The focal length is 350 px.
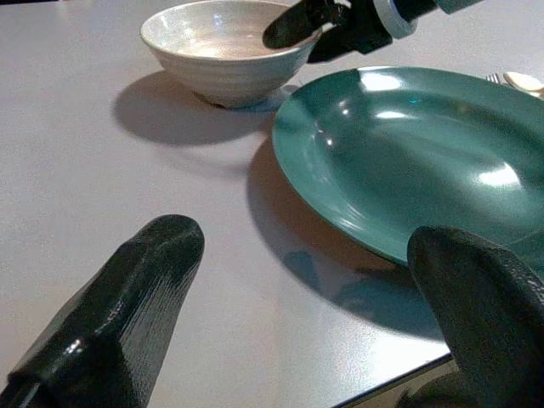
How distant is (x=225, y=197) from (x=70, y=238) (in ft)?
0.312

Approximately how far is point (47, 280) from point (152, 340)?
0.150 m

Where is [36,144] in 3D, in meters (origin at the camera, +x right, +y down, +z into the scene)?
(-0.188, -0.049, 0.273)

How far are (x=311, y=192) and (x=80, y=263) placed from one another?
0.136m

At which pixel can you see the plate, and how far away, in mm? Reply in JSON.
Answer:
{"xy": [408, 153], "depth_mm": 257}

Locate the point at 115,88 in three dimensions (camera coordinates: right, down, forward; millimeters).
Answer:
(-155, -114, 337)

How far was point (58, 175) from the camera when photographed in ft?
0.806

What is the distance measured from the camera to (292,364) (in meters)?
0.155

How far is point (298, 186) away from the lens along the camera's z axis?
0.656ft

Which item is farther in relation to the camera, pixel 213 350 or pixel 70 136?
pixel 70 136

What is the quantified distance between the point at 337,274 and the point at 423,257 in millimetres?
96

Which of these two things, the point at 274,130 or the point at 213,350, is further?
the point at 274,130

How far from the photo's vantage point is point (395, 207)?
21.8cm

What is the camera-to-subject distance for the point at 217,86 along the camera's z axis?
26.6cm

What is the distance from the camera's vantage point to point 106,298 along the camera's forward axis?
61mm

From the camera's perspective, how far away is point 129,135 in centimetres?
28.2

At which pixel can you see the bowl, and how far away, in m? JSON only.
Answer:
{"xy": [223, 51], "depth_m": 0.343}

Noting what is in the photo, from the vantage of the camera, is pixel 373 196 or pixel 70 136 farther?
pixel 70 136

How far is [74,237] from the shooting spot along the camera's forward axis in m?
0.206
